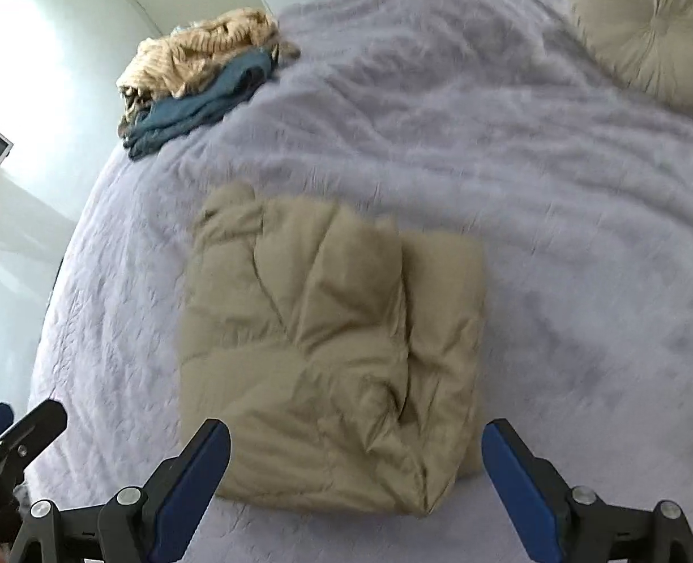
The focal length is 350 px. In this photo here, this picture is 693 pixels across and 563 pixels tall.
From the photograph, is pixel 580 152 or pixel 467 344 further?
pixel 580 152

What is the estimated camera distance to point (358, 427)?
0.230 m

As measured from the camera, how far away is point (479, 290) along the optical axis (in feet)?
0.912

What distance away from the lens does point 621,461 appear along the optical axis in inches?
8.62

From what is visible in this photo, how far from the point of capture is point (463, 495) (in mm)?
259

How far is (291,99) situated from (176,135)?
0.391 metres

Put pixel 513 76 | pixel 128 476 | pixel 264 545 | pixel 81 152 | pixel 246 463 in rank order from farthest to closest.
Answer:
pixel 81 152, pixel 513 76, pixel 128 476, pixel 264 545, pixel 246 463

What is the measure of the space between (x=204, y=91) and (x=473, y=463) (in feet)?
3.379

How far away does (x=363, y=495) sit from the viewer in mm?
210

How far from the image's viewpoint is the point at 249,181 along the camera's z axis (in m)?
0.523

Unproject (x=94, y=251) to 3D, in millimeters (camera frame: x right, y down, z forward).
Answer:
(-565, -90, 638)

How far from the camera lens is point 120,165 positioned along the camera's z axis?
0.810 meters

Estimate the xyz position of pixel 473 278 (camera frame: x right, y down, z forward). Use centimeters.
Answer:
(10.6, -0.5, 28.0)

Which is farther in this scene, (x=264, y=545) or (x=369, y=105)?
(x=369, y=105)

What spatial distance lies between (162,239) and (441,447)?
0.526m

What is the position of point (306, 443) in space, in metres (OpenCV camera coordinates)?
(-0.031, 0.119, 0.236)

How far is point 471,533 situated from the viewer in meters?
0.237

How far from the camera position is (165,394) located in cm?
41.4

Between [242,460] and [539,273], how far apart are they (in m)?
0.345

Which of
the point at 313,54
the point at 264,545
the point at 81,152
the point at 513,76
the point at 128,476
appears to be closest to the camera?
the point at 264,545

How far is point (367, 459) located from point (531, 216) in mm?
331

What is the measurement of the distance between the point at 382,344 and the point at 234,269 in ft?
0.505

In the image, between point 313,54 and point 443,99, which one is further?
point 313,54
